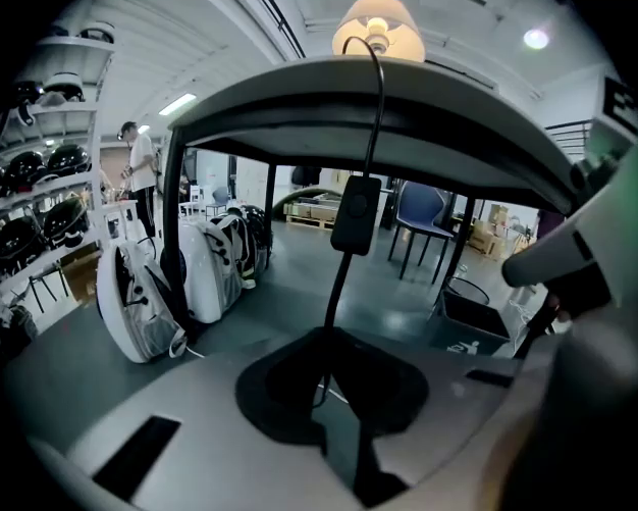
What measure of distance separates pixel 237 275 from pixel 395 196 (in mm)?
3104

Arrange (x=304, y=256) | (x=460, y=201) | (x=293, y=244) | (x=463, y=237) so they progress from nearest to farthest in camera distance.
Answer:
(x=463, y=237) < (x=304, y=256) < (x=293, y=244) < (x=460, y=201)

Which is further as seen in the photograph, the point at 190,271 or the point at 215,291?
the point at 215,291

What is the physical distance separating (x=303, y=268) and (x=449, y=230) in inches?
150.50

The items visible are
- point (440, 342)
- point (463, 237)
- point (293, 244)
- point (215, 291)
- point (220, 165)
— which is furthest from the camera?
point (220, 165)

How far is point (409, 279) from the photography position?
1.131 meters

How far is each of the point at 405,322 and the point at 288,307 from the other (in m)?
0.610

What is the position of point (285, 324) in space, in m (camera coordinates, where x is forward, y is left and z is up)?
(0.648, 0.148, -0.309)

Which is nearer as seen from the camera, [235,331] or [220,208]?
[235,331]

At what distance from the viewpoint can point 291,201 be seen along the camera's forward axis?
2.301 m

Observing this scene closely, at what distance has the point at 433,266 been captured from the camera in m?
1.423

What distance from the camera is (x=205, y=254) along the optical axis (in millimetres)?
518

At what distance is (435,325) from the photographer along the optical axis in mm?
413

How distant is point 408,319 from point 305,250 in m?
1.031

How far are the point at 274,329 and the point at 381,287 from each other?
2.435 ft

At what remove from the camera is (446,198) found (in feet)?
9.314

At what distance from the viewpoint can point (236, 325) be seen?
0.599 m

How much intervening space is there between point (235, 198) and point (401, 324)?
13.536 ft

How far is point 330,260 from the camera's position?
1.309 meters

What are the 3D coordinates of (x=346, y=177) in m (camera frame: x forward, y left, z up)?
(2.757, -0.516, 1.495)

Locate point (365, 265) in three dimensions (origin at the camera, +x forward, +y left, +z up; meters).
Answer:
(1.294, -0.399, -0.089)

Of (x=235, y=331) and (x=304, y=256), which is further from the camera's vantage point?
(x=304, y=256)

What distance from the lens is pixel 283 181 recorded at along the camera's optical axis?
2.796 meters
